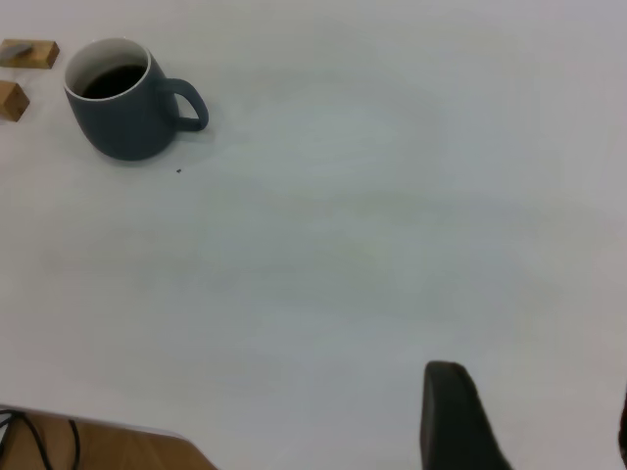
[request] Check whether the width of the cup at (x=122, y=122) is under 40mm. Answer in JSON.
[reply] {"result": false}
